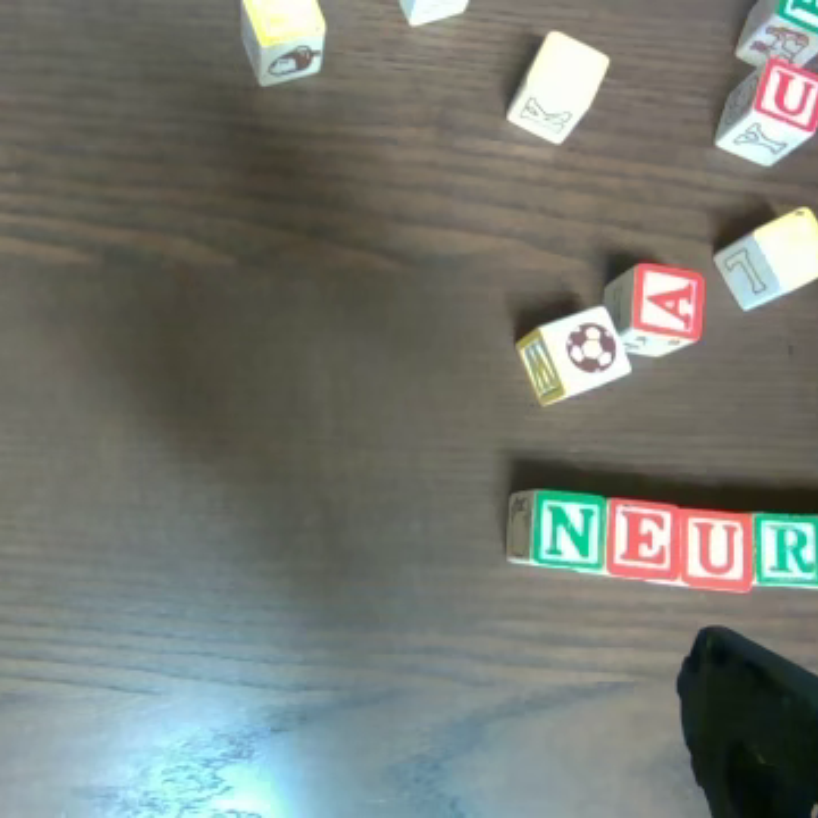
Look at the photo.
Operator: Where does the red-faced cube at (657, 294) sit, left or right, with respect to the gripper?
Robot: right
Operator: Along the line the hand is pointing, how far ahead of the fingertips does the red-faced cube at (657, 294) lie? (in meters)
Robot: 0.226 m
